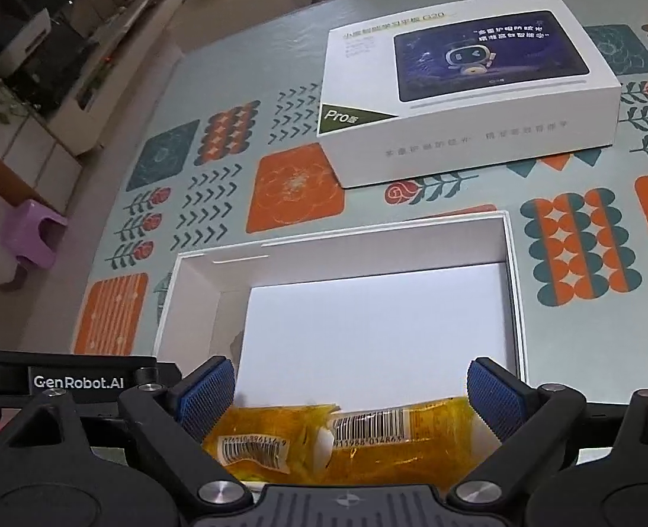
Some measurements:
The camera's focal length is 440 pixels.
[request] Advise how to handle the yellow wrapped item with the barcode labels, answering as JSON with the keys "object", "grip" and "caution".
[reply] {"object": "yellow wrapped item with barcode labels", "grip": "close the jaws gently around its sides", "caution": "avoid squeezing hard or tearing the wrapping"}
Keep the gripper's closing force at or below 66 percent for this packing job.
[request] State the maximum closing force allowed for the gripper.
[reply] 66 percent
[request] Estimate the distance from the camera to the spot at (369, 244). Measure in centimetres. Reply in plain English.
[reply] As far as I can tell, the spot at (369, 244) is 29.2cm from the camera.
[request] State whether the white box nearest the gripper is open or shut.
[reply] Open
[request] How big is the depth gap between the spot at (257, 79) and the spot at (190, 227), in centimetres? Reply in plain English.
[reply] Subtracting the depth of the spot at (190, 227) from that of the spot at (257, 79) gives 10.6cm.
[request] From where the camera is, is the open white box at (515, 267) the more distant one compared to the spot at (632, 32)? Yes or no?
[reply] no
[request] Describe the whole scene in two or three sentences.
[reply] A gripper with dark blue textured finger pads is held over a table with a patterned grey-green, orange and teal covering. Below it are a white open-topped box and shiny yellow packaging with barcode labels, and another white box with a dark picture on top sits farther back. A small purple stool stands on the floor to the left.
